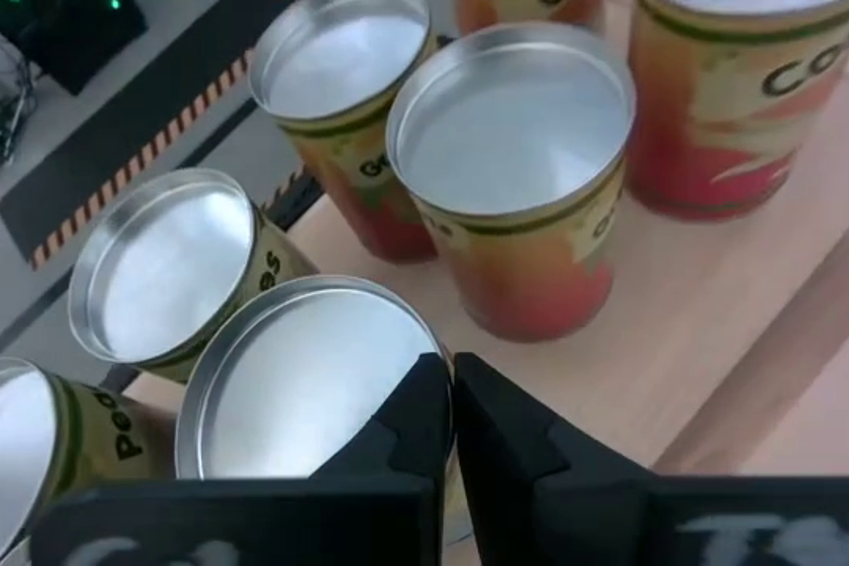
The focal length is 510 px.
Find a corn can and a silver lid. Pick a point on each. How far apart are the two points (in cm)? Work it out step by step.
Corn can: pixel (513, 115), depth: about 14.3 cm
Silver lid: pixel (164, 260), depth: about 16.1 cm
Offset across the image: about 11.4 cm
Depth offset = 16.1 - 14.3 = 1.8 cm
Total distance = sqrt(offset across the image^2 + depth offset^2) = sqrt(11.4^2 + 1.8^2) = 11.5 cm
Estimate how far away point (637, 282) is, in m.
0.21
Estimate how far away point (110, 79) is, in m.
2.02
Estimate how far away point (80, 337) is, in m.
0.15
